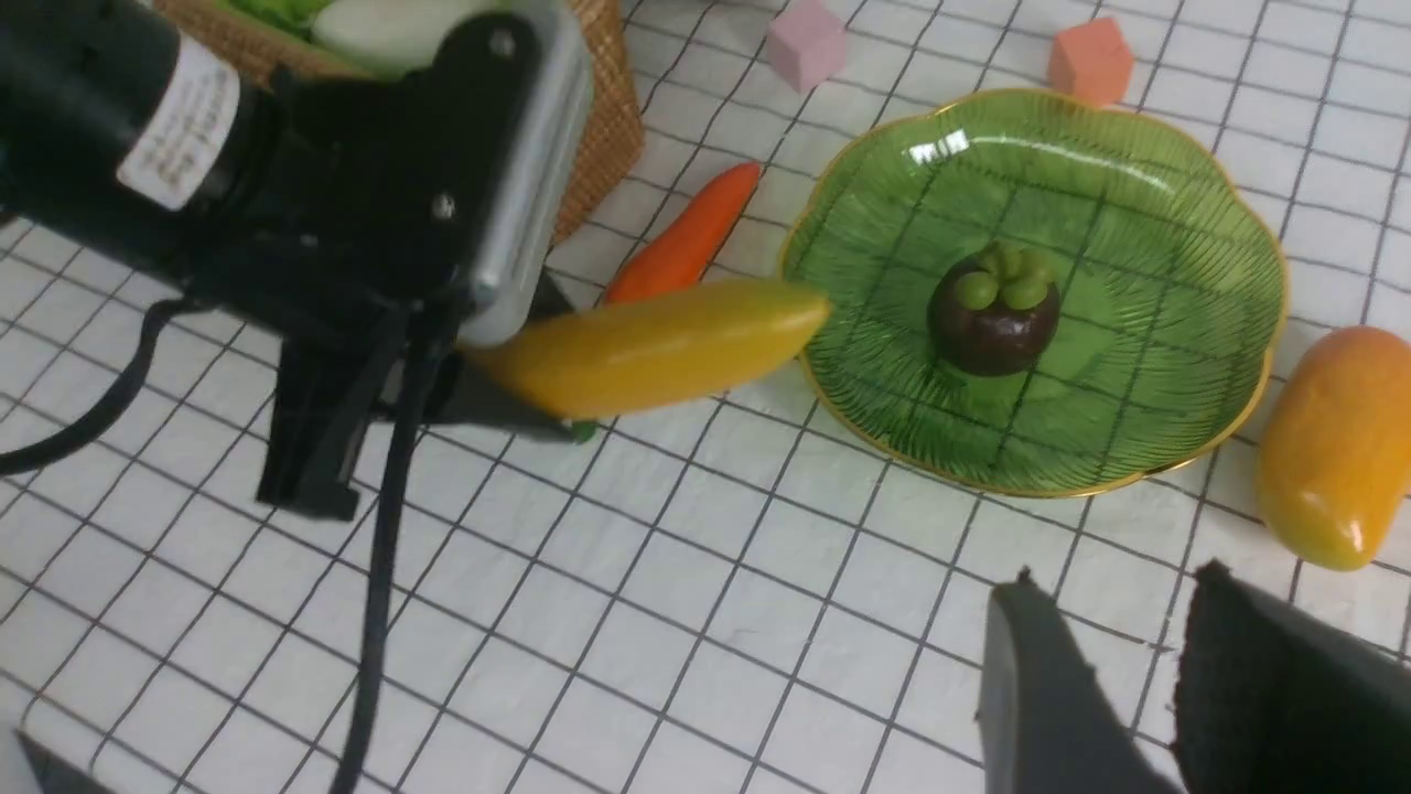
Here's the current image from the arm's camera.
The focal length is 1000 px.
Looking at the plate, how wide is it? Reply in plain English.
roughly 0.244 meters
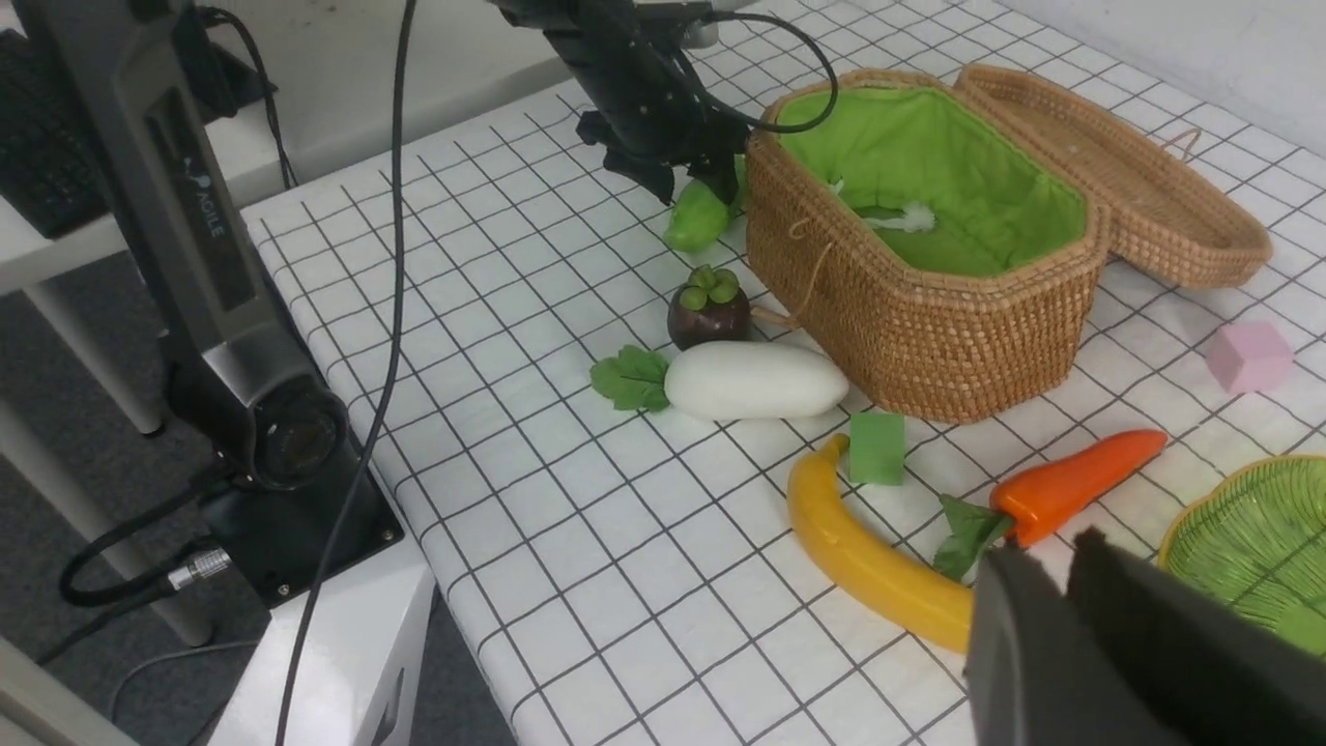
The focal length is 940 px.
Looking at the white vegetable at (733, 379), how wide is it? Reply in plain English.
roughly 0.053 meters
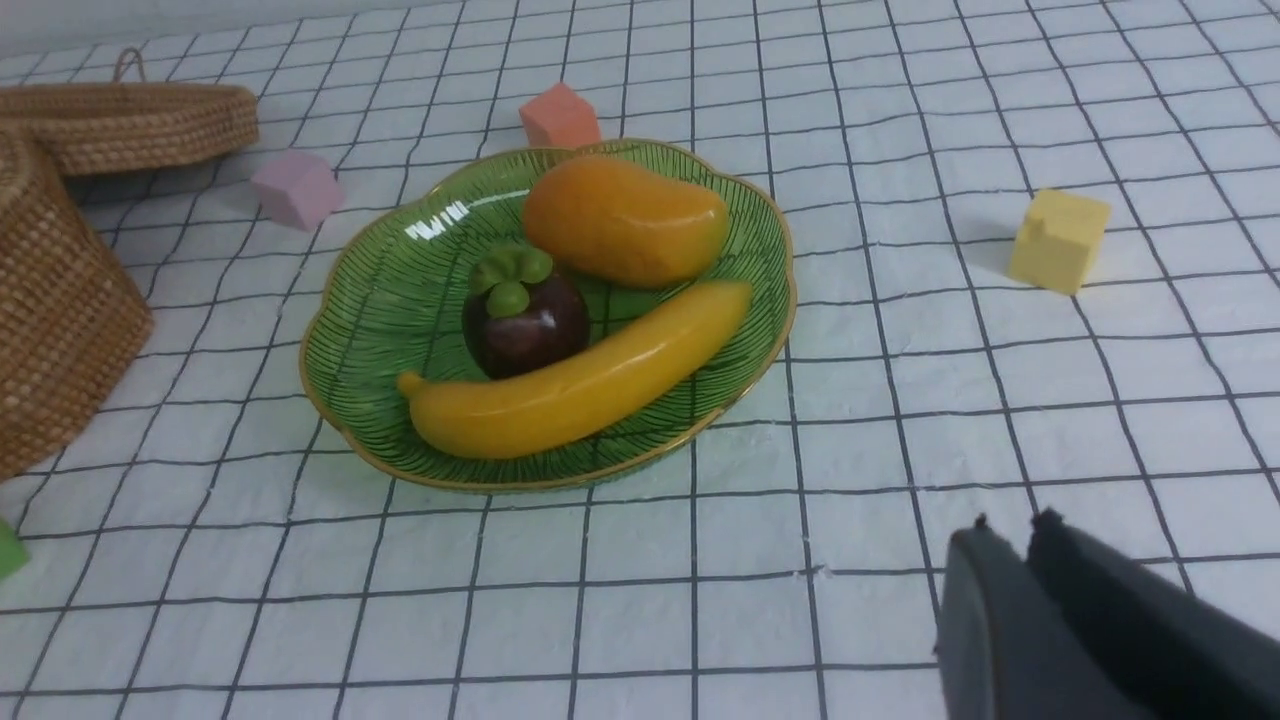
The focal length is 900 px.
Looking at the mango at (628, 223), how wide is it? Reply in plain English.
roughly 0.061 meters
